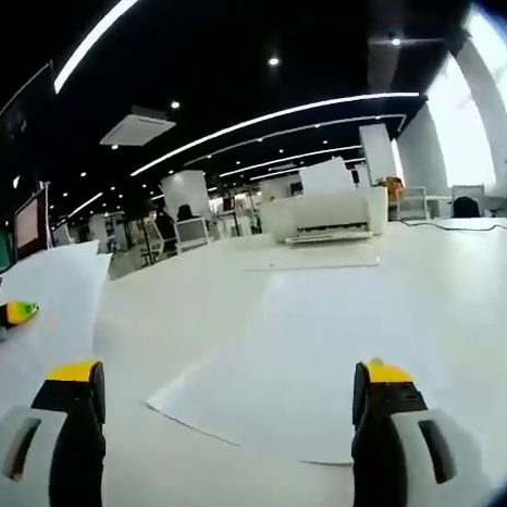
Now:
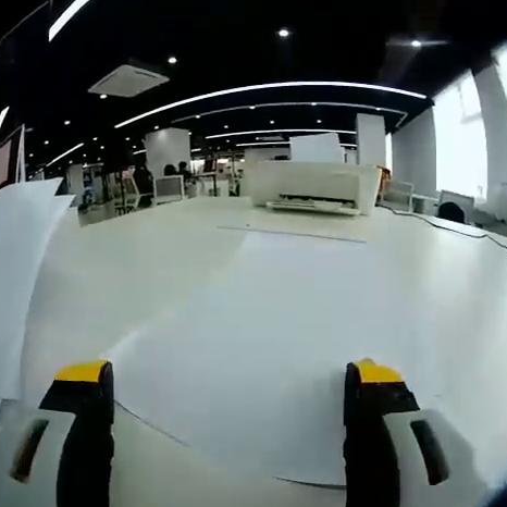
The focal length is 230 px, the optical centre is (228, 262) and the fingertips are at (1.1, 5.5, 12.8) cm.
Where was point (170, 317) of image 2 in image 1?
[215, 355]
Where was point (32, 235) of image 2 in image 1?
[82, 292]
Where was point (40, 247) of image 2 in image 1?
[92, 302]
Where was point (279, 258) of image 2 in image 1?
[301, 293]
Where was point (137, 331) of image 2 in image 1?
[189, 369]
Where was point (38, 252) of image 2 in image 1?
[91, 307]
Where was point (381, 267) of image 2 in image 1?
[392, 285]
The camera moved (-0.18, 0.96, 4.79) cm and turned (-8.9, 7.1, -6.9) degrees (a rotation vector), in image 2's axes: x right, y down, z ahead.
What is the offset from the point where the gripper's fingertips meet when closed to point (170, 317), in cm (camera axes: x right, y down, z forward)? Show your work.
Same point in image 1: (215, 355)
Lens distortion: small
Corrected for the turn = (215, 355) rotated by (8.9, -7.1, 6.9) degrees = (179, 313)
Disparity in x = 179 − 170 = 9 px, too small to triangulate
Depth by eye ≈ 18.2 cm
Right of the camera ≈ -4.8 cm
Down from the camera ≈ 4.5 cm
From the fingertips = (right, down, depth) − fingertips = (-4.8, 4.5, 18.2) − (1.1, 5.5, 12.8) = (-5.9, -1.0, 5.4) cm
Between the fingers? no
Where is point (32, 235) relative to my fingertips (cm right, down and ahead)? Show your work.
Same point in image 1: (82, 292)
Lens distortion: too large to triangulate
Depth by eye ≈ 17.2 cm
Right of the camera ≈ -20.3 cm
Down from the camera ≈ -2.8 cm
From the fingertips = (right, down, depth) − fingertips = (-20.3, -2.8, 17.2) − (1.1, 5.5, 12.8) = (-21.4, -8.3, 4.4) cm
Between the fingers? no
